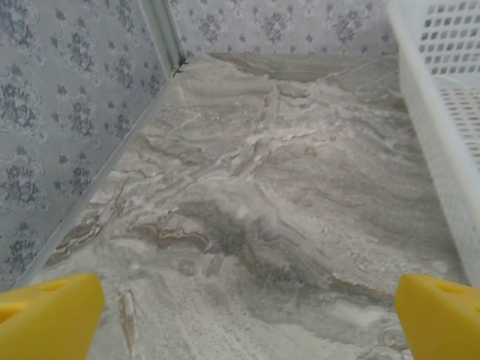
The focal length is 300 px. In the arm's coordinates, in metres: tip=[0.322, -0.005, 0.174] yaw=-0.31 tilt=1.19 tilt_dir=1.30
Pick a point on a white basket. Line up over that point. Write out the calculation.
White basket: pixel (437, 33)
Spot straight below the gripper: below the picture
Offset right in the picture: about 0.219 m
Offset up in the picture: about 0.324 m
Picture right, in the arm's axes = (cos(yaw), sin(yaw)) = (cos(-0.31), sin(-0.31)) = (0.952, -0.305)
Picture up, in the arm's axes = (-sin(yaw), cos(yaw)) = (0.305, 0.952)
Move = offset right * picture right + offset up * picture up = 0.219 * (0.952, -0.305) + 0.324 * (0.305, 0.952) = (0.307, 0.242) m
Goal = tip + move = (0.322, -0.005) + (0.307, 0.242) = (0.629, 0.237) m
Length of the move = sqrt(0.307^2 + 0.242^2) = 0.391 m
Lined up to begin with (within 0.02 m)? 0.391 >= 0.02, so no
